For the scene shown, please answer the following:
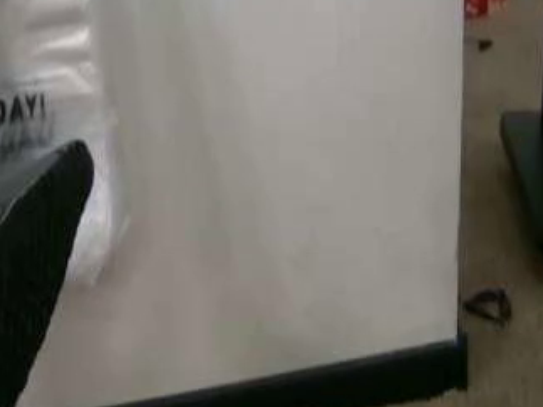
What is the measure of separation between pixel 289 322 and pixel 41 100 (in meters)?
0.31

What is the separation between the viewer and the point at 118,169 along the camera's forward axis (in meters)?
0.45

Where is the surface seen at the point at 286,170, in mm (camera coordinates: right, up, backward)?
(14, 25, -552)

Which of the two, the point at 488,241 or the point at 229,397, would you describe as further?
the point at 488,241

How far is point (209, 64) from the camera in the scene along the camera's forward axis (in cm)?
51.2

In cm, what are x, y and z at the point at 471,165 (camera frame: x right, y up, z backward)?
(40.5, 5.8, -112.0)

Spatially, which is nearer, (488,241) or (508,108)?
(488,241)

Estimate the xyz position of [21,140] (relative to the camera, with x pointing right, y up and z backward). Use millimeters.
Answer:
(-214, 40, -459)

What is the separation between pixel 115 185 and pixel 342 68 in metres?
0.23

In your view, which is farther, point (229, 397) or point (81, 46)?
point (229, 397)

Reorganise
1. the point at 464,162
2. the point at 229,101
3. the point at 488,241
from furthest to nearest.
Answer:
the point at 464,162, the point at 488,241, the point at 229,101

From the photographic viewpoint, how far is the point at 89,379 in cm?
59.4

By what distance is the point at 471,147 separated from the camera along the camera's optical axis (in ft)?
3.91

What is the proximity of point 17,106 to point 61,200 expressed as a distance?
1.268ft

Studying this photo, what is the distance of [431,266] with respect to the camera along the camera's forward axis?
0.61 meters

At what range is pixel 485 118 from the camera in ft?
4.33

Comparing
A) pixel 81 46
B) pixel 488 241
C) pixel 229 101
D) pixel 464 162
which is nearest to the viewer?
pixel 81 46

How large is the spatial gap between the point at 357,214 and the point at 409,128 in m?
0.09

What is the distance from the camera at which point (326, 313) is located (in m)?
0.61

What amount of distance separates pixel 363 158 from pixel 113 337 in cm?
29.7

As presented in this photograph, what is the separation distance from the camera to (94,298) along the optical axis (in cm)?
56.7

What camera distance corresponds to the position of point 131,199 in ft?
1.77

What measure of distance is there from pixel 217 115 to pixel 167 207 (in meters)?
0.09
